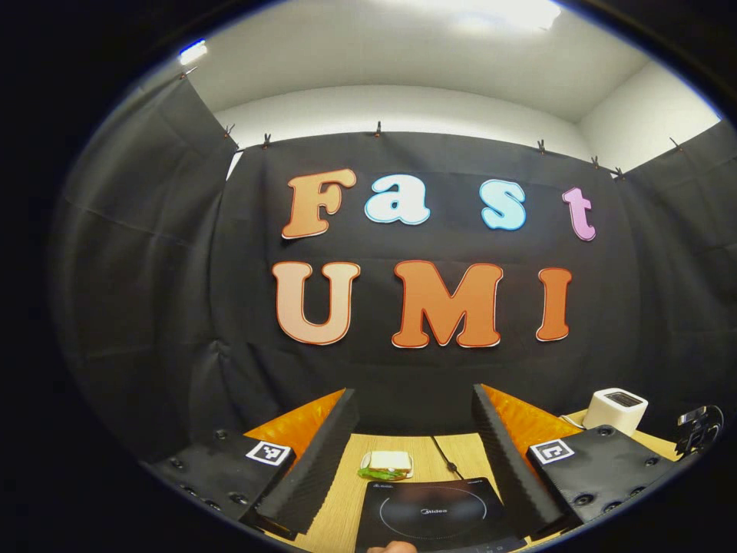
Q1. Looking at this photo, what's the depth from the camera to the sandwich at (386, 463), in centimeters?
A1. Around 45.4 centimeters.

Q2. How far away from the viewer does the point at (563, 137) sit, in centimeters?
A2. About 129.2 centimeters from the camera.

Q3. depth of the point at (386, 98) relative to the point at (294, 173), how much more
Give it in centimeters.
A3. Just about 55.1 centimeters.

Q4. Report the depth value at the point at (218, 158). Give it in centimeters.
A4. 83.1 centimeters from the camera.

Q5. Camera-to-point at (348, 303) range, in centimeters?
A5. 75.3 centimeters, roughly.

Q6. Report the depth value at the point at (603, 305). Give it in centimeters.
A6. 63.5 centimeters from the camera.

